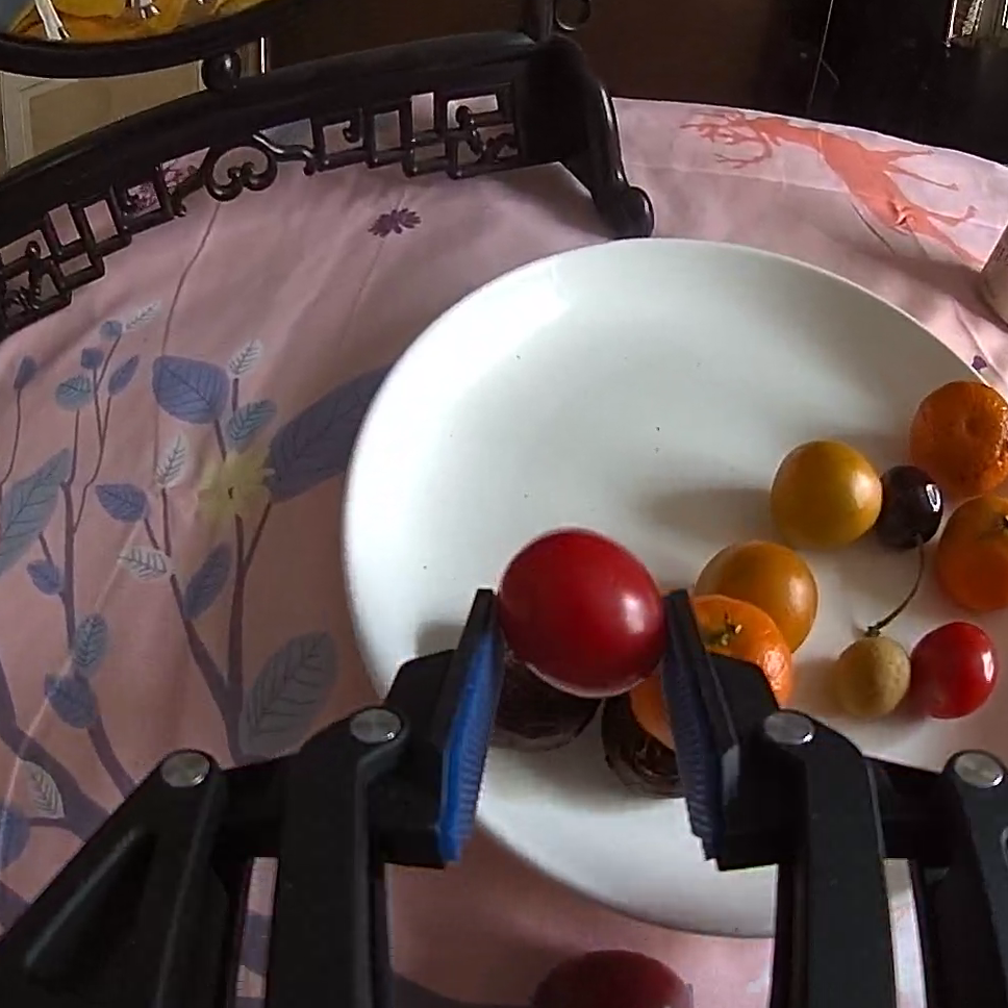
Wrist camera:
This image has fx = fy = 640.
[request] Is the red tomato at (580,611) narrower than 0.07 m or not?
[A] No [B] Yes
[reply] B
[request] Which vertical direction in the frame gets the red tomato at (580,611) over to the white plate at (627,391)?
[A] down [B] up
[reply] B
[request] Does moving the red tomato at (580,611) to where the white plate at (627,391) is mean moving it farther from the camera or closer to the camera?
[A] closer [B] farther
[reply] B
